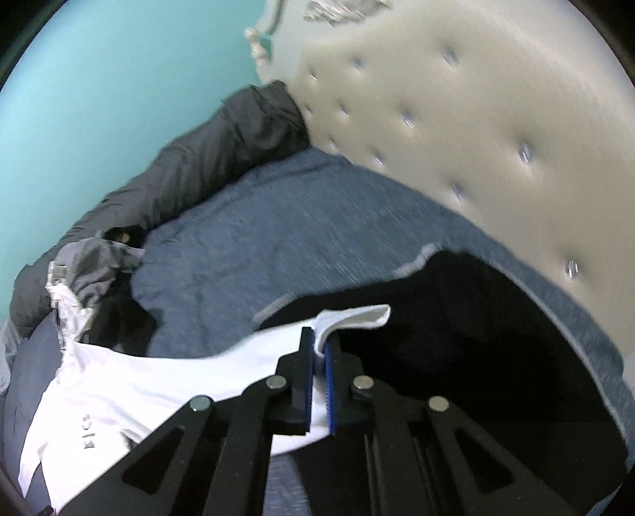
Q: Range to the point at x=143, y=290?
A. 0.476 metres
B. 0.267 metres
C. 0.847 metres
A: A
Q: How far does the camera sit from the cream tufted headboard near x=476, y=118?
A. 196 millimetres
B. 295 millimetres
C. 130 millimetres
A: A
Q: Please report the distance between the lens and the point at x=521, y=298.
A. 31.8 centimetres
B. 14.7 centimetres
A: B
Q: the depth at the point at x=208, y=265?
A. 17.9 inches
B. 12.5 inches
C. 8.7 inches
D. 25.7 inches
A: A
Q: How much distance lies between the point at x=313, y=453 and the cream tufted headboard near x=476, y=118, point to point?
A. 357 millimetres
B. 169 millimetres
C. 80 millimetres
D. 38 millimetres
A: A
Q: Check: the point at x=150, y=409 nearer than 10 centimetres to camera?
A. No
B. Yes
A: A
